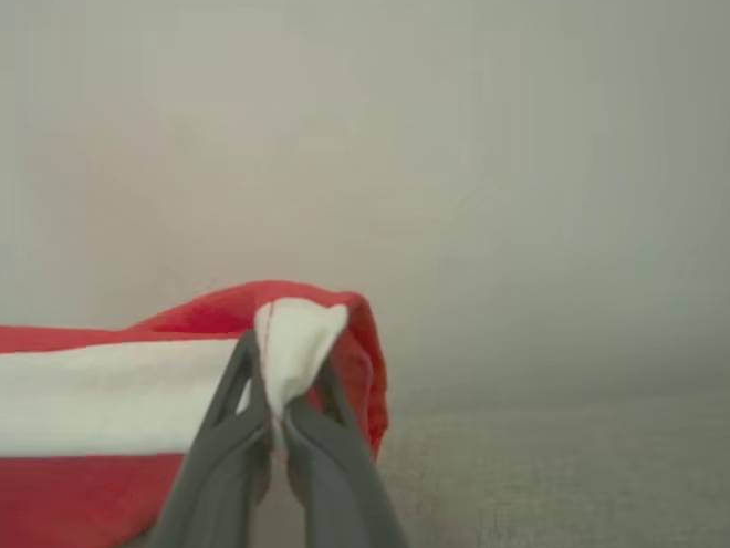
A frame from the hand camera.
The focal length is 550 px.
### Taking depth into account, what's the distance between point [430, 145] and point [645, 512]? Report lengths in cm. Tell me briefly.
About 22.4 cm apart.

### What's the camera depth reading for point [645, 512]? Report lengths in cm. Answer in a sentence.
It's about 22.1 cm away.

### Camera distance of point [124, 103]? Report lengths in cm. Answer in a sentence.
Its depth is about 34.0 cm.

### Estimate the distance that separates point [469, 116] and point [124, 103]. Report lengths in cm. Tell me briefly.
approx 21.9 cm

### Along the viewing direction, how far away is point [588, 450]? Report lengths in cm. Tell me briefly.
About 25.3 cm.

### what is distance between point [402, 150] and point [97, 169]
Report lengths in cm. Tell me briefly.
21.1 cm or so.

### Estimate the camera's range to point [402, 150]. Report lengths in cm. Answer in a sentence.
The camera is 35.0 cm from point [402, 150].

